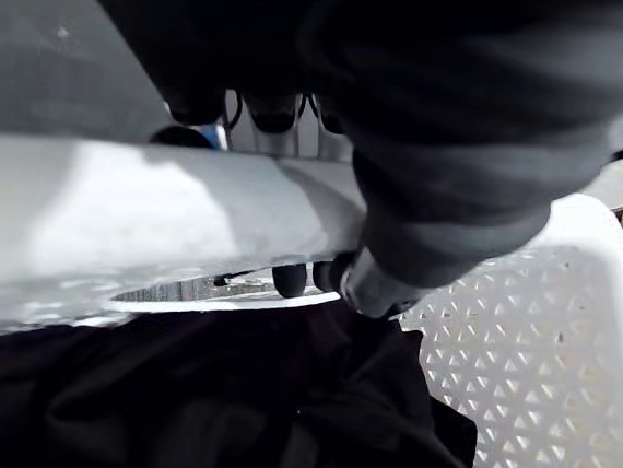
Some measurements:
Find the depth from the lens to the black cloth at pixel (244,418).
5.4 inches
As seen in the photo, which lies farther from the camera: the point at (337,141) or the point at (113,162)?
the point at (337,141)
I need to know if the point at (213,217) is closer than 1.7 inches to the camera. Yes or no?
no
